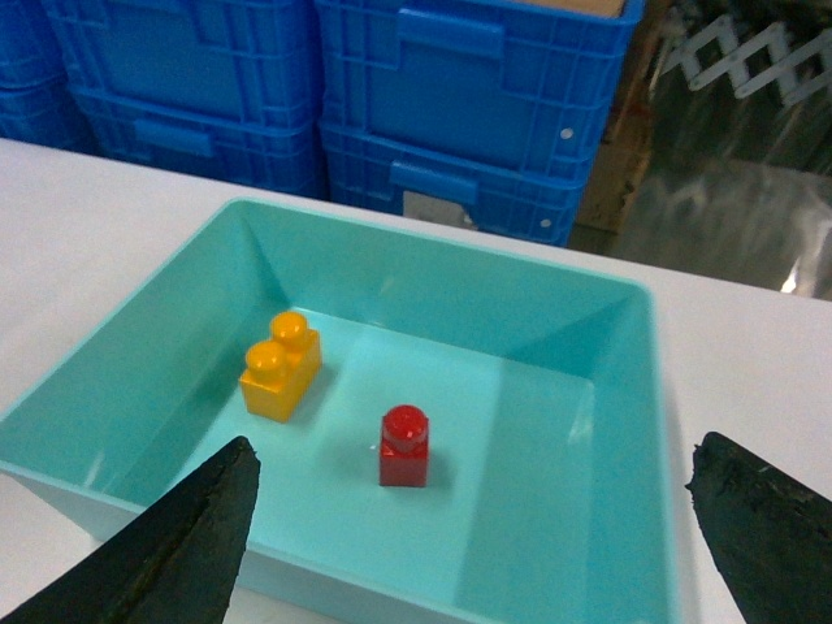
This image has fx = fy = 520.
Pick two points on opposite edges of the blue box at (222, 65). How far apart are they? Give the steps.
Physical size ~ 30.6 cm
Edge pixels: (66, 65), (320, 65)
Size in pixels = 320 - 66 = 254 px
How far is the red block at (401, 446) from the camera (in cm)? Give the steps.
Physical size ~ 3.0 cm
Edge pixels: (380, 446), (428, 446)
Size in pixels = 428 - 380 = 48 px
Distance = focal length * physical size / size in pixels = 520 * 3.0 / 48 = 32.5 cm
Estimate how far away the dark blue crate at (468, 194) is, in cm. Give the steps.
Physical size ~ 30.5 cm
Edge pixels: (328, 161), (573, 220)
Size in pixels = sqrt((573 - 328)**2 + (220 - 161)**2) = 252 px
Distance = focal length * physical size / size in pixels = 520 * 30.5 / 252 = 62.9 cm
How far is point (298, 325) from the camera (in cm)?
36.2
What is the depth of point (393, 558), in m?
0.311
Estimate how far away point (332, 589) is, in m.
0.221
